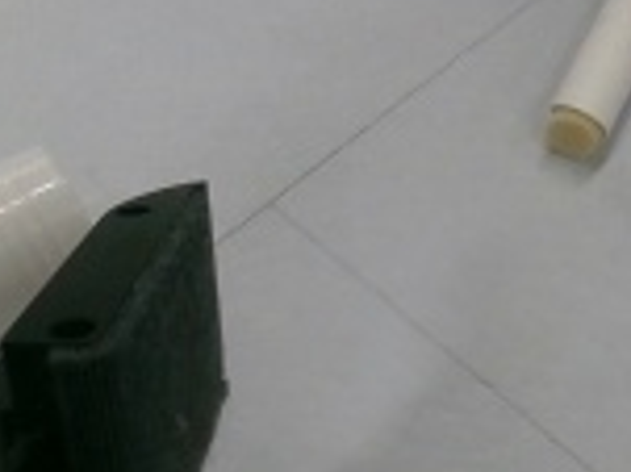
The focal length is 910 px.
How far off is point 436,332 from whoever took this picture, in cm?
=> approx. 15.5 centimeters
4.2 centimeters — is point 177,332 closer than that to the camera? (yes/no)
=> no
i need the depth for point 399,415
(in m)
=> approx. 0.147 meters
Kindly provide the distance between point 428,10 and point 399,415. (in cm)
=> approx. 9.6 centimeters
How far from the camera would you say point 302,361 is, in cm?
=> approx. 15.3 centimeters
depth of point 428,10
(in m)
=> approx. 0.201 meters
